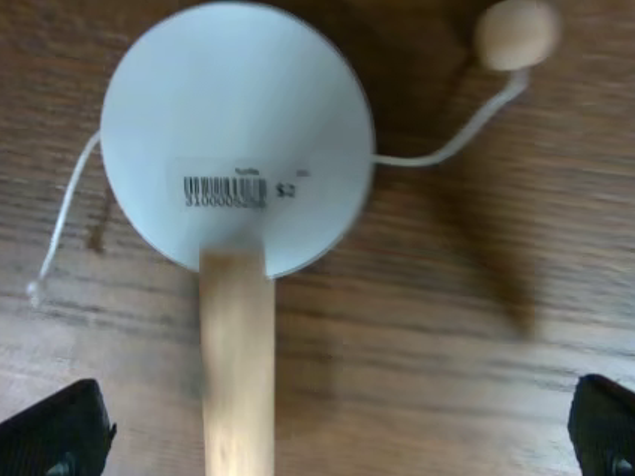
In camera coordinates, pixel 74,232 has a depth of 113 millimetres.
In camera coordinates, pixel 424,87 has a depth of 93 millimetres.
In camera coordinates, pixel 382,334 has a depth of 112 millimetres.
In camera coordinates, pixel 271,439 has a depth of 114 millimetres.
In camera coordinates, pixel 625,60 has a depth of 87 millimetres.
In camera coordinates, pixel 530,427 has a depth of 114 millimetres.
